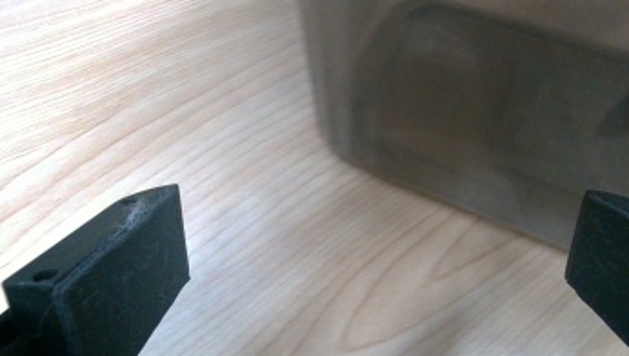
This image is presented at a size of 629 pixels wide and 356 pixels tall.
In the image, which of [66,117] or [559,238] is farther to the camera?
[66,117]

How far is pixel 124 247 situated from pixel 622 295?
89mm

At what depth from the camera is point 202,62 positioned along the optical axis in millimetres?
191

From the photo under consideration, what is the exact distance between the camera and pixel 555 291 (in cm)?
13.1

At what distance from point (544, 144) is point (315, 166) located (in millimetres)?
99

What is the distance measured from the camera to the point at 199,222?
14.7 cm

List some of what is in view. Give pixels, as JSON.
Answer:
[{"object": "box", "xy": [517, 108]}]

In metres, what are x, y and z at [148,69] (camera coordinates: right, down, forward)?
(-0.077, -0.050, 0.189)

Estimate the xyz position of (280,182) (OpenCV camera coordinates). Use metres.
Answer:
(-0.013, 0.002, 0.156)

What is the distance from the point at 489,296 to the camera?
0.13 metres

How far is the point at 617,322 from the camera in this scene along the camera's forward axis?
71 millimetres

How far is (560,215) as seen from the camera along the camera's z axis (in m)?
0.14

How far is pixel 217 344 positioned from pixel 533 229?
119 mm

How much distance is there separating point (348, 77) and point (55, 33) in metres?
0.14

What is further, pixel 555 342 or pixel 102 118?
pixel 102 118

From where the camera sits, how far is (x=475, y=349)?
0.399ft

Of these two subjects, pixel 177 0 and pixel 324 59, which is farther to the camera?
pixel 177 0

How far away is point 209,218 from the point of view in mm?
148
